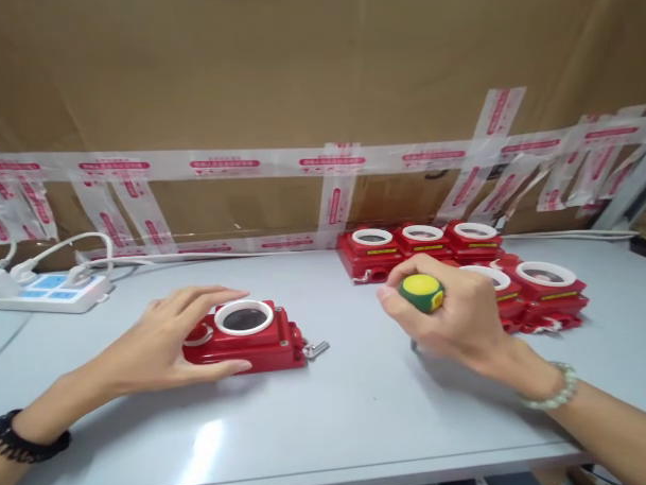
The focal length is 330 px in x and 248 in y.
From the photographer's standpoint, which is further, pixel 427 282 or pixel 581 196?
pixel 581 196

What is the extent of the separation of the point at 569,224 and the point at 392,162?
1.325ft

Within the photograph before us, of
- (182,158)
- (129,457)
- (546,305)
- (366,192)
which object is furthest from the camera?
(366,192)

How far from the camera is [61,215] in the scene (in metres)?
0.458

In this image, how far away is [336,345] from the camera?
341mm

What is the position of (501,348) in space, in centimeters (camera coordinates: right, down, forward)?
(12.8, 10.2, 24.2)

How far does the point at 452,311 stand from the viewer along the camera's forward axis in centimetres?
23.0

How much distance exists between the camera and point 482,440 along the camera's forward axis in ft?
0.811

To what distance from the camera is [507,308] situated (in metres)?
0.362

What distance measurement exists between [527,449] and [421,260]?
0.206m

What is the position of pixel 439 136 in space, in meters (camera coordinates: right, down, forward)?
(0.140, -0.168, 0.452)

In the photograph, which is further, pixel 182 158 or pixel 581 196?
pixel 581 196

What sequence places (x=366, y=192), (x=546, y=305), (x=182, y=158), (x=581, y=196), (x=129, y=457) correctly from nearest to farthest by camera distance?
1. (x=129, y=457)
2. (x=546, y=305)
3. (x=182, y=158)
4. (x=366, y=192)
5. (x=581, y=196)

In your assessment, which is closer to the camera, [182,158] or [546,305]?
[546,305]

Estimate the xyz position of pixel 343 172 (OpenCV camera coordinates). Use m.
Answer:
(0.024, -0.117, 0.453)

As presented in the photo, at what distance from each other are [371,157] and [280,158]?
0.375ft

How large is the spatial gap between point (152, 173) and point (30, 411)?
0.345m

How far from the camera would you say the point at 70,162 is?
397 millimetres

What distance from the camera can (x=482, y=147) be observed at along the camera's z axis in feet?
1.554

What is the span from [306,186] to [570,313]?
1.189ft

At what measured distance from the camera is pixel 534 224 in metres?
0.623

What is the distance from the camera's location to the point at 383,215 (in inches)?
20.92

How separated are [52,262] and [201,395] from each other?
48.1 centimetres
